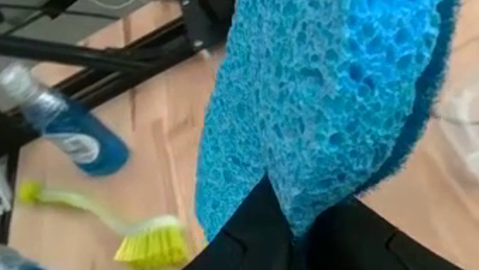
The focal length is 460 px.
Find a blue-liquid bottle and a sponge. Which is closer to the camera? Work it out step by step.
Blue-liquid bottle: at (61, 119), depth ≈ 49.3 cm
Sponge: at (331, 69), depth ≈ 6.7 cm
Depths: 6.7 < 49.3
Closer: sponge
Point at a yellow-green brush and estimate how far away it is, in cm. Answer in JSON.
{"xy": [153, 246], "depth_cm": 43.4}
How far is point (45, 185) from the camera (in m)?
0.594
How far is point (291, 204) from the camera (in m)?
0.084
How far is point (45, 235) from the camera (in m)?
0.539
